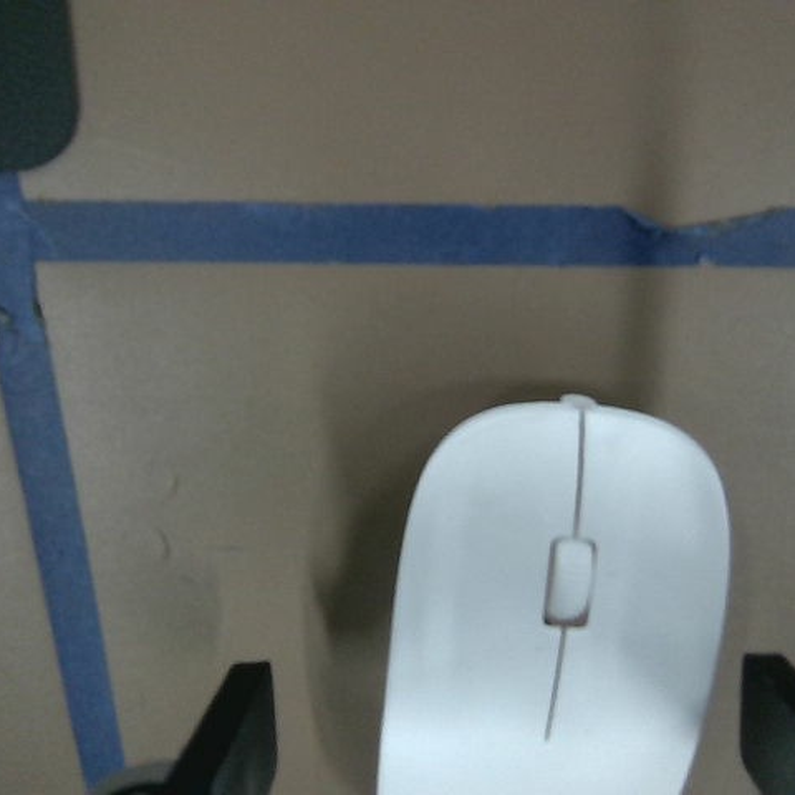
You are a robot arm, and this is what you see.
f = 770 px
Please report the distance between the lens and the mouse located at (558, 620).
131 millimetres
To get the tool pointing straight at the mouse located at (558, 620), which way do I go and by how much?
Right: 8 millimetres and up: 23 millimetres
